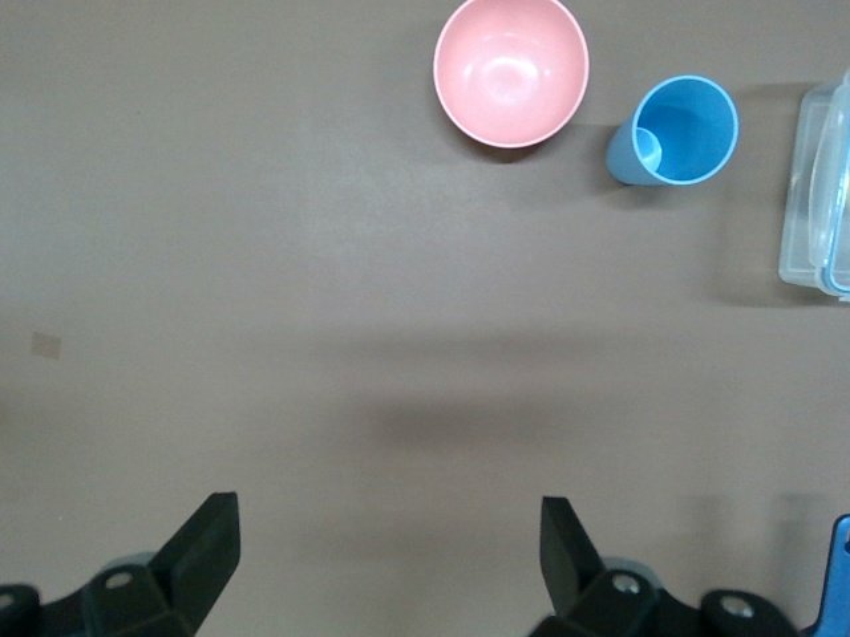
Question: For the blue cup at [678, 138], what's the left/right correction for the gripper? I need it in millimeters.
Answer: Probably 243mm to the right.

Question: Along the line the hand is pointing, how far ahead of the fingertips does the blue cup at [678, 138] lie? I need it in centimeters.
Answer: About 32.6cm along the axis.

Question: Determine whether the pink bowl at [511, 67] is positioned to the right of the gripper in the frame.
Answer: Yes.

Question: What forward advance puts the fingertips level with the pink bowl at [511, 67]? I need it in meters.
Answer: Around 0.349m to go.

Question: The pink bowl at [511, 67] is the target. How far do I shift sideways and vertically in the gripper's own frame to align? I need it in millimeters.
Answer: Go 93mm to the right and 260mm up.

